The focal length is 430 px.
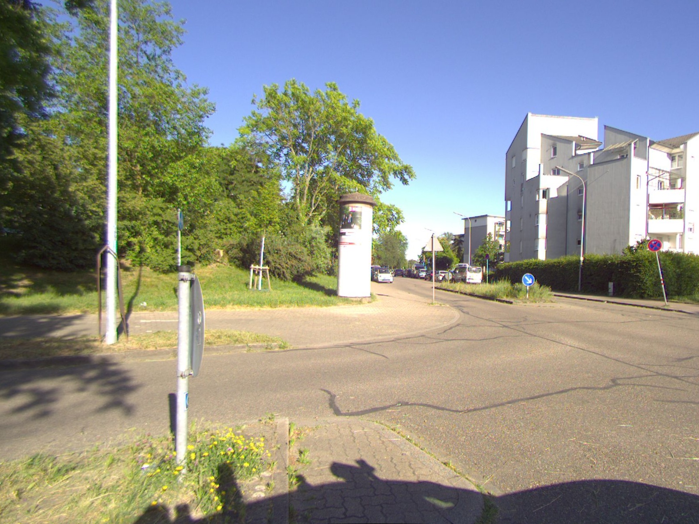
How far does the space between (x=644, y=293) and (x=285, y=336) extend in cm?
2421

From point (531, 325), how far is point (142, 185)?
18.6 m

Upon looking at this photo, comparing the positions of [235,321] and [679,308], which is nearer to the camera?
[235,321]

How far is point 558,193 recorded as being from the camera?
4752 cm

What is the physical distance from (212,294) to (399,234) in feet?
60.8

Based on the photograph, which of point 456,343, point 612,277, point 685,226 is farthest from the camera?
point 685,226

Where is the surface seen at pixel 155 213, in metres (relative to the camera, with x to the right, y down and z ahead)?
(-8.35, -2.03, 19.27)

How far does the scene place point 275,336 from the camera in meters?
8.83

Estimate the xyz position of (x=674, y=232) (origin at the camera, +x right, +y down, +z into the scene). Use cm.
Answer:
(3184, -276, 4007)

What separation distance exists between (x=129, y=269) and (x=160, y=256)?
132 centimetres

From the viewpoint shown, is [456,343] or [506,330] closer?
[456,343]

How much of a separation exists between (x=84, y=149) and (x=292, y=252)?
9970mm

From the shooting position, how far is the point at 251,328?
10106 millimetres

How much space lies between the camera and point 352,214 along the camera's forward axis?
16.8m

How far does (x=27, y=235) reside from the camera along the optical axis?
16526 mm

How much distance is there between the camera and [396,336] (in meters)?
9.78

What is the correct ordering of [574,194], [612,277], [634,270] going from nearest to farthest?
[634,270] → [612,277] → [574,194]

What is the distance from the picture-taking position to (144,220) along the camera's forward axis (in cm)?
1961

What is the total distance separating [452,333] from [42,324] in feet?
29.9

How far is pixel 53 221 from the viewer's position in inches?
651

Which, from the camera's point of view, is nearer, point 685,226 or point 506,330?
point 506,330

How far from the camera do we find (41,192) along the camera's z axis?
16694mm

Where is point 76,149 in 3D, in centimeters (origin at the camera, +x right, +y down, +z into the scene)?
(-1121, -447, 1858)
